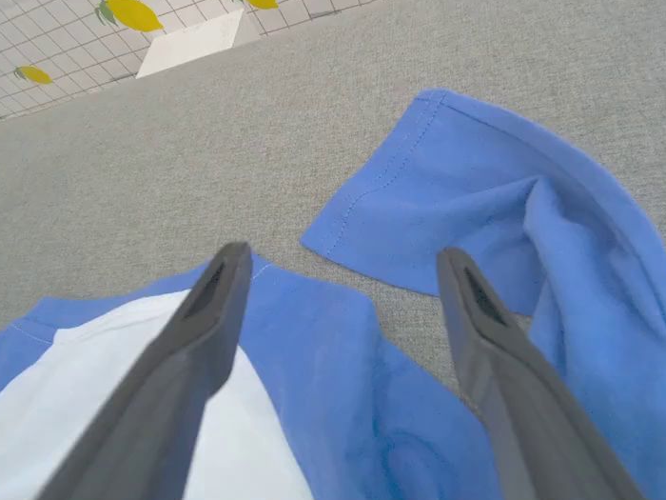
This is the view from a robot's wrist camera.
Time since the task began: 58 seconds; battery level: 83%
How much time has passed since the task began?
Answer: 58 seconds
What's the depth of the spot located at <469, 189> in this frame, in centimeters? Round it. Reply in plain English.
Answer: About 20cm from the camera.
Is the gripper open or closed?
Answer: Open
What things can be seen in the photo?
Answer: Blue and white garment, grey fabric surface, lemon-patterned grid material, gripper fingers
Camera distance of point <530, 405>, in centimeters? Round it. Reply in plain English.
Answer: 7cm or so.
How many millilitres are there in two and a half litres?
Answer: 2,500 millilitres
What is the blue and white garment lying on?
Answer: The garment is lying on a grey fabric surface.
